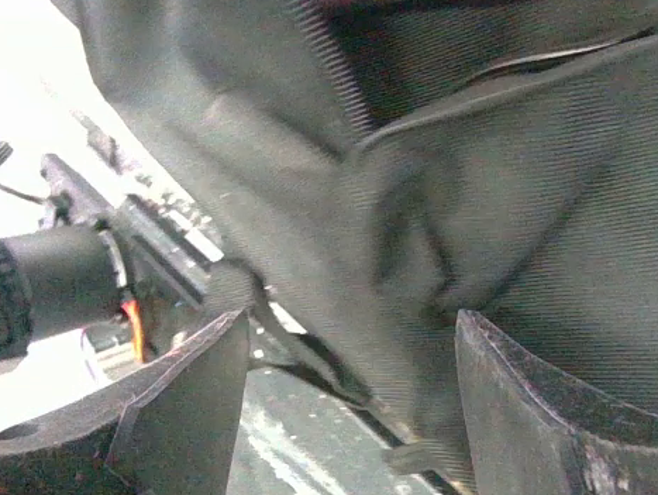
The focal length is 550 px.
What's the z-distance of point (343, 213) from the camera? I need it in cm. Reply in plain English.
Point (343, 213) sits 15.7 centimeters from the camera.
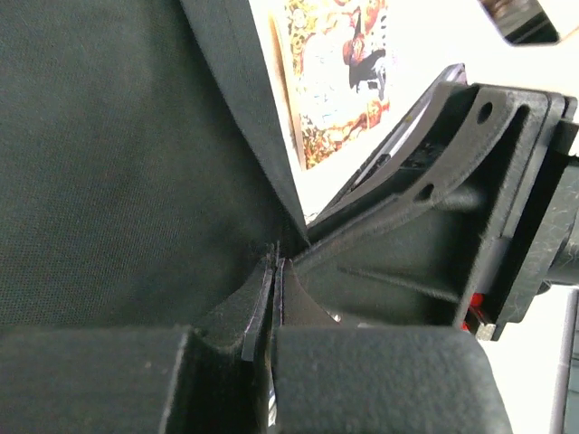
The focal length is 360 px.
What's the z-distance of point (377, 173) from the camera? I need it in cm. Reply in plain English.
Point (377, 173) sits 17.3 centimeters from the camera.
